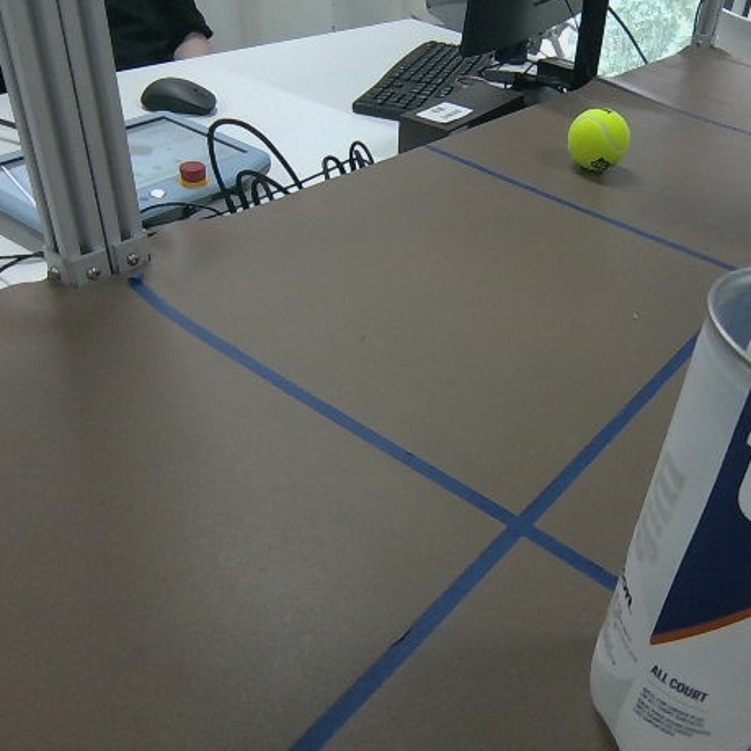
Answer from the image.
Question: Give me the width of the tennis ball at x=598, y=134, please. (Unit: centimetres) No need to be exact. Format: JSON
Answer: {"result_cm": 6}

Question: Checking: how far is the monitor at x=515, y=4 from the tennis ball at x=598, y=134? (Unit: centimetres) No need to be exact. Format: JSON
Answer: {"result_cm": 42}

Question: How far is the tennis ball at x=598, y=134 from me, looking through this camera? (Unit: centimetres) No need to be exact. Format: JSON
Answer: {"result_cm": 76}

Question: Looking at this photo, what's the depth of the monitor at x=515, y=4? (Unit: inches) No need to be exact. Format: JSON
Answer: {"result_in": 42}

